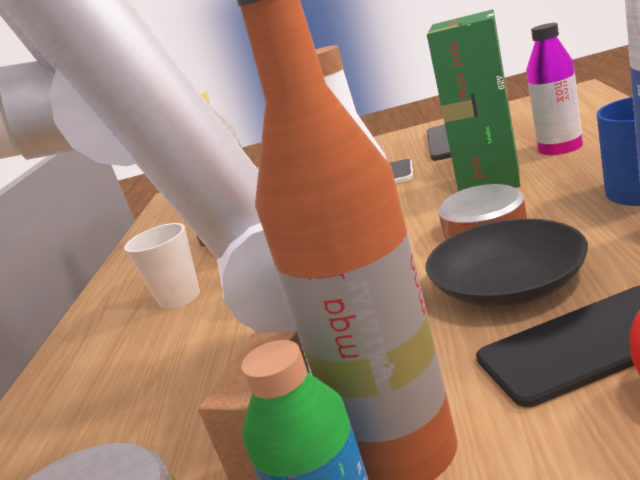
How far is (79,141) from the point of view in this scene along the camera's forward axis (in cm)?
40.4

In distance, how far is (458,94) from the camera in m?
0.714

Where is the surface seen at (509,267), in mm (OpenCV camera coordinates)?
(169, 25, 581)

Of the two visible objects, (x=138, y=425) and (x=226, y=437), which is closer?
(x=226, y=437)

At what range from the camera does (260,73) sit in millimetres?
319

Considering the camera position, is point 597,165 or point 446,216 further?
point 597,165

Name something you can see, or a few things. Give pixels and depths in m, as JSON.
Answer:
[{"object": "bowl", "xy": [507, 261], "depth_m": 0.592}, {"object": "cup", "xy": [165, 264], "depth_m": 0.677}]

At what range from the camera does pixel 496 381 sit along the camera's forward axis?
449 millimetres

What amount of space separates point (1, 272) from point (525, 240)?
59.4cm

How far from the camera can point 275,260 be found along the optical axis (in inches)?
13.81

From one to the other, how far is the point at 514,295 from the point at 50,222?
26.30 inches

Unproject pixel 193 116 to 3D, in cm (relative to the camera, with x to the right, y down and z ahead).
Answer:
(-7.8, -7.6, 40.2)

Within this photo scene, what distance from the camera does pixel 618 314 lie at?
0.471 m

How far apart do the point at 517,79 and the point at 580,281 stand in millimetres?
4474

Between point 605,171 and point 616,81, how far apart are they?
12.415 feet

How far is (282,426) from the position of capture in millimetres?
314

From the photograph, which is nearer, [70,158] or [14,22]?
[14,22]

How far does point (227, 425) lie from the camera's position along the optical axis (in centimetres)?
36.2
